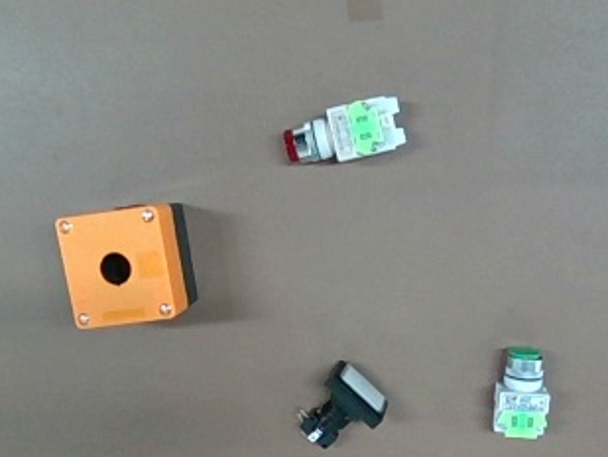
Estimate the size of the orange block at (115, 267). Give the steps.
Actual size ~ 8.6 cm
Opposite edges: (65, 276), (189, 256)
Size in the image = sqrt((189 - 65)**2 + (276 - 256)**2) = 126 px
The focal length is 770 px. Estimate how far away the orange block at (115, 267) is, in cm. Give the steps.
Depth = focal length * actual size / size in the image = 770 * 8.6 / 126 = 52.6 cm
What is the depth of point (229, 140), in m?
0.555
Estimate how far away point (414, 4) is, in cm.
53.0
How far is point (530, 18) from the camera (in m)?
0.529
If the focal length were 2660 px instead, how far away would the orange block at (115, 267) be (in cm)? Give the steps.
Depth = focal length * actual size / size in the image = 2660 * 8.6 / 126 = 181.6 cm
